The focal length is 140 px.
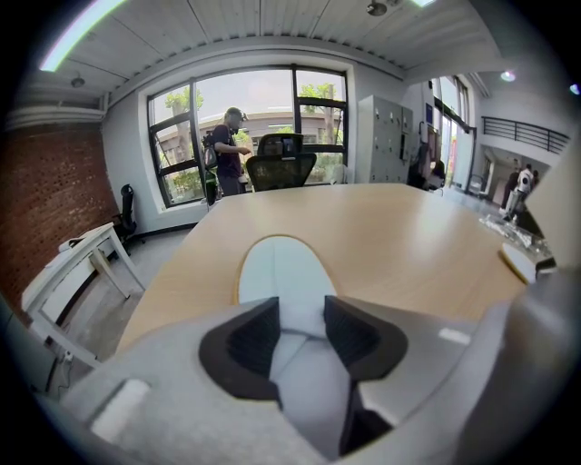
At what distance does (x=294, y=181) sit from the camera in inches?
41.04

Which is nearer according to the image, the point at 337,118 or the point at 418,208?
the point at 418,208

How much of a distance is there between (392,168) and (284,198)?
214.3 cm

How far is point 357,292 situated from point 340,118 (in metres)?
2.74

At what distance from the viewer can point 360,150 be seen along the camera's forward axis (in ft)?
5.85

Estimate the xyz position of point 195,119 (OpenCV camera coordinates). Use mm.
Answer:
(-1508, -1678, 1424)

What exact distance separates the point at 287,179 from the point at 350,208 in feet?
2.50

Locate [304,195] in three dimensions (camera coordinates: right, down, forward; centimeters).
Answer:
(3.1, -12.4, 47.1)

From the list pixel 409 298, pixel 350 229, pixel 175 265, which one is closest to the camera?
pixel 409 298

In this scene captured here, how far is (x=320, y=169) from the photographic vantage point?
7.542 ft

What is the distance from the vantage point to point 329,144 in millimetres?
2072

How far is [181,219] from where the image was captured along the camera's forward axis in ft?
6.03

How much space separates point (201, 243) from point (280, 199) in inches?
11.34

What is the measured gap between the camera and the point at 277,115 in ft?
5.68

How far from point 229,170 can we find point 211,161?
0.680 feet

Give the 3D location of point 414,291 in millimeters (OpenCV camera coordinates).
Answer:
(129, 66, 113)

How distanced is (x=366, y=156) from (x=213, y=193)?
2080 millimetres

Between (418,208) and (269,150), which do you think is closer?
(418,208)

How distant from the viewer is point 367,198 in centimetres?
42.0

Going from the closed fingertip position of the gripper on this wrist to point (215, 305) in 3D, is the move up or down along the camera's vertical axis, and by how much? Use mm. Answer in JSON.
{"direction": "down", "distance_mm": 23}

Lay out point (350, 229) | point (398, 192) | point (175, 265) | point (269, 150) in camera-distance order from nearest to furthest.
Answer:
point (175, 265) → point (350, 229) → point (398, 192) → point (269, 150)

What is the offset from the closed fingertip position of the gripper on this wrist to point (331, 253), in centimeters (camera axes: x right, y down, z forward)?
(4.2, -2.1, 7.5)

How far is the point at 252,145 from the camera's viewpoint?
189.2 centimetres

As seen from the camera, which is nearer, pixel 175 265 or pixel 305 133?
pixel 175 265

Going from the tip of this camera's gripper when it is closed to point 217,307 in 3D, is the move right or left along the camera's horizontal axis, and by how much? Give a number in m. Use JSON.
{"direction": "left", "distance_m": 0.089}

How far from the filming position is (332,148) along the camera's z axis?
2.10m

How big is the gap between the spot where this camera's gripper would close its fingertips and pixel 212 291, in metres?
0.11
